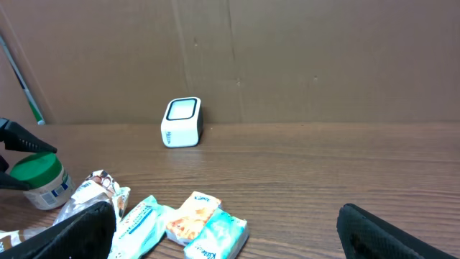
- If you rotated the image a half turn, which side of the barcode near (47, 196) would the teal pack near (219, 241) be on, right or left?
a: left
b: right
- a
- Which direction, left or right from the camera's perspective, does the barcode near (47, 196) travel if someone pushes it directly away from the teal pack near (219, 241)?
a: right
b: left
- b
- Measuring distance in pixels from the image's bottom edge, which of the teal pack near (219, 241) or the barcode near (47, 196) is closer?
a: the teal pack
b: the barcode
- a
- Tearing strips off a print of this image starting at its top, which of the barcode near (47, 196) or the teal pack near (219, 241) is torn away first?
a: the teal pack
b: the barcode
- b
